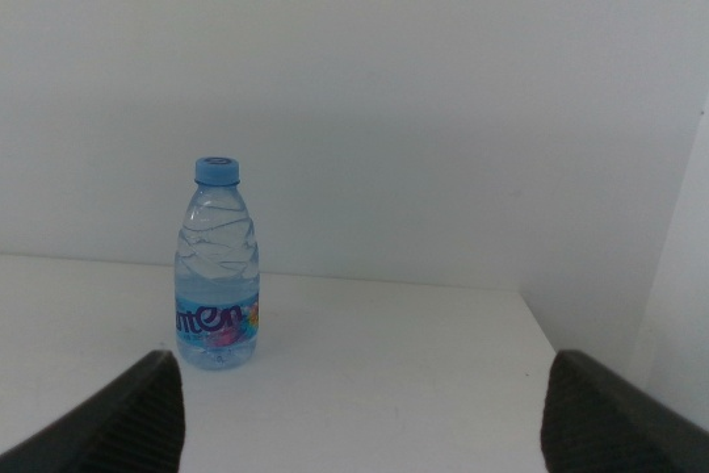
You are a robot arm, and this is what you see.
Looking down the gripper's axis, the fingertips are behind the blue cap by 0.321 m.
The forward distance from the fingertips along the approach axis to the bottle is 0.307 m.
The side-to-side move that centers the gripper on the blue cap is 0.092 m left.
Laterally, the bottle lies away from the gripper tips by 0.094 m left.
